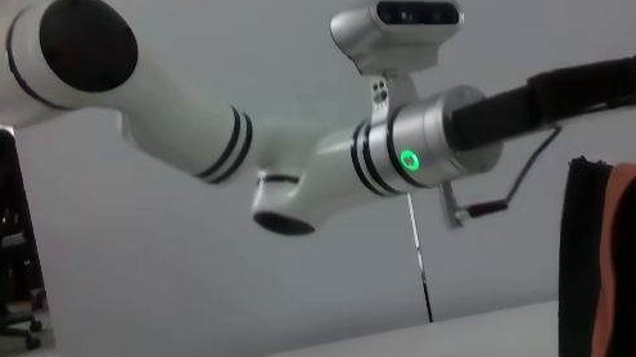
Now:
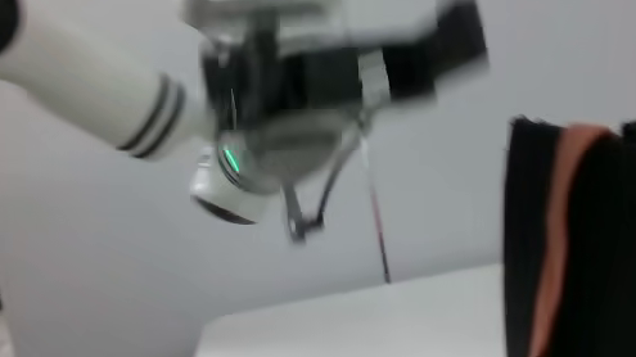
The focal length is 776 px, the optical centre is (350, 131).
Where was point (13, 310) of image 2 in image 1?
[68, 346]
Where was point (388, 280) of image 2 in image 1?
[432, 320]
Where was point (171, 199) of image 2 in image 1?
[221, 238]
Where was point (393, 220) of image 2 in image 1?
[437, 259]
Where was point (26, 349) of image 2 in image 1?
out of view
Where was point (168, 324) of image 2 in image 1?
out of view
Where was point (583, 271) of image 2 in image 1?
out of view
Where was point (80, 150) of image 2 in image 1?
[135, 190]
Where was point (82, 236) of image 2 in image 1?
[136, 274]
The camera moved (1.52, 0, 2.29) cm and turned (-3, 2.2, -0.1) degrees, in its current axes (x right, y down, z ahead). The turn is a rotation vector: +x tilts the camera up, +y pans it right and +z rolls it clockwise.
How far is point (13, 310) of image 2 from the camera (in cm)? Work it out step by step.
Match in image 1: (68, 346)
Lens distortion: small
With the camera's turn undone = (68, 346) rotated by (3, -2.2, 0.1) degrees = (37, 305)
Shift in x = 37 - 13 = 24 px
Pixels from centre = 37 - 350 = -313 px
Depth = (focal length · move right - pixels from centre · move ahead) / shift = (776 · 1.52 - (-313) · 2.29) / 24 = (1179.52 - (-716.77)) / 24 = 1896.29 / 24 = 79.0 cm
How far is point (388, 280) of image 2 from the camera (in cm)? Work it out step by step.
Match in image 1: (432, 320)
Lens distortion: small
With the camera's turn undone = (432, 320) rotated by (3, -2.2, 0.1) degrees = (401, 277)
Shift in x = 401 - 388 = 13 px
Pixels from centre = 401 - 350 = 51 px
Depth = (focal length · move right - pixels from centre · move ahead) / shift = (776 · 1.52 - 51 · 2.29) / 13 = (1179.52 - 116.79) / 13 = 1062.73 / 13 = 81.7 cm
